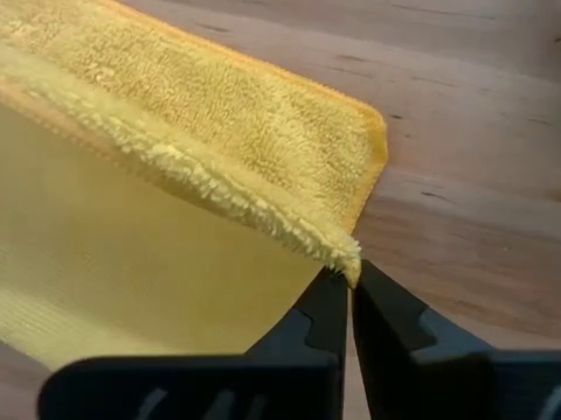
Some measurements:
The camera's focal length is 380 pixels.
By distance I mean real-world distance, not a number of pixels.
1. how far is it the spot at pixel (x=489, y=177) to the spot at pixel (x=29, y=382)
21.2 cm
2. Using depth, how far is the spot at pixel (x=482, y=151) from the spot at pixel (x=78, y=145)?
16.1 cm
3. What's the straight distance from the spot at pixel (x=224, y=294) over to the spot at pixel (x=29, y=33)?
13.3 cm
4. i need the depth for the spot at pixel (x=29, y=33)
16.3 cm
